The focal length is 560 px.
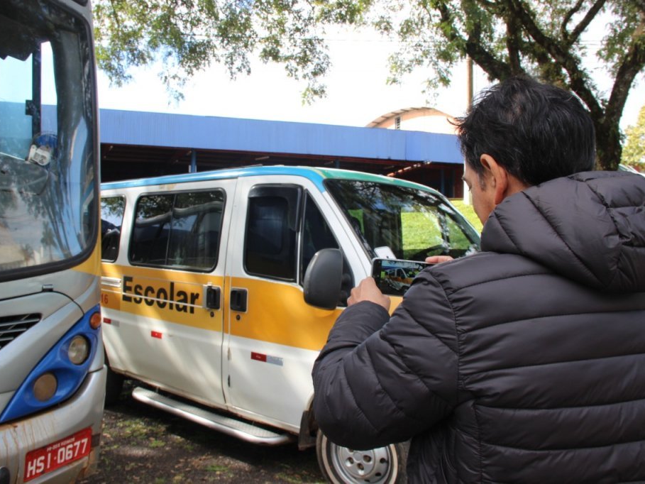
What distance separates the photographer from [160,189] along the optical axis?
16.8 feet

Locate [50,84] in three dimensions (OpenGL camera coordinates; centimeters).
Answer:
(-155, 90, -315)

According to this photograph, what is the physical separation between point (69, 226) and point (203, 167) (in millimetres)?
22192

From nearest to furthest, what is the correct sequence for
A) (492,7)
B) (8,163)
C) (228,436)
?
(8,163) < (228,436) < (492,7)

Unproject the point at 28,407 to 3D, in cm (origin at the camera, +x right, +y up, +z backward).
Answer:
(-143, -80, -269)

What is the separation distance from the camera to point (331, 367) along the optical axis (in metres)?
1.37

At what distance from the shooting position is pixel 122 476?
4.11 m

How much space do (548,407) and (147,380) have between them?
439cm

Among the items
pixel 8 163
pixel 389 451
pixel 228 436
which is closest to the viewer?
pixel 8 163

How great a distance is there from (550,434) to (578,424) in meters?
0.06

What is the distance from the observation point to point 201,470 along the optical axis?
13.9ft

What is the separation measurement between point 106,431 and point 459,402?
462 centimetres

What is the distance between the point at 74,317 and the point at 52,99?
1262 millimetres

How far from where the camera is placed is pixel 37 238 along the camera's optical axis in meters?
2.90

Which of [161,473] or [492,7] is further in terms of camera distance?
[492,7]

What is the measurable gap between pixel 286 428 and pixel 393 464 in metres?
0.80

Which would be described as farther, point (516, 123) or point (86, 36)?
point (86, 36)

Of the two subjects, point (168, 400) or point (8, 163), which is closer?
point (8, 163)

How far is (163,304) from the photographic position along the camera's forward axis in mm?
4773

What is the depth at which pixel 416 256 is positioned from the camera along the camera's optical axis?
404 cm

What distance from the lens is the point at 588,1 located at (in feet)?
33.2

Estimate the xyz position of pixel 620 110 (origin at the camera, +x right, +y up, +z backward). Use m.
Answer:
(4.92, 2.17, -9.40)

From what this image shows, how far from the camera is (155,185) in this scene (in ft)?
17.0
